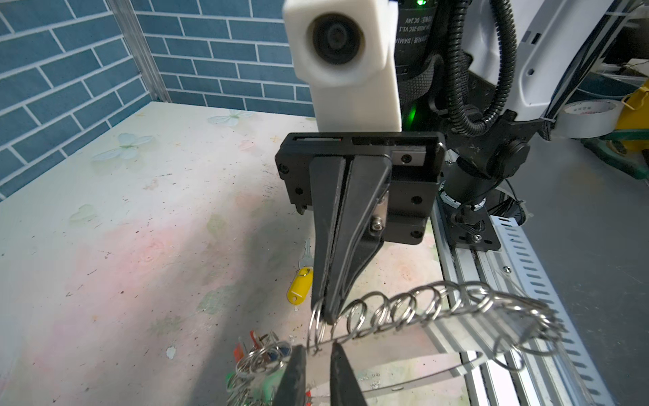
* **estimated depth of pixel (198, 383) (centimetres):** 22.6
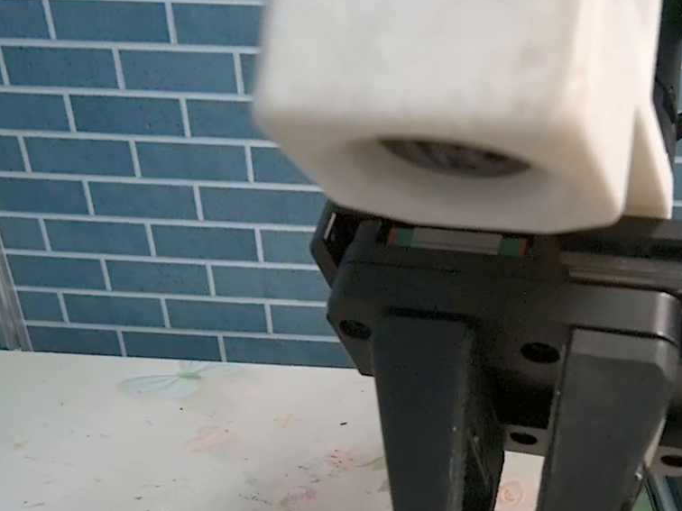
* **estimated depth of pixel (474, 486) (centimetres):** 10.2
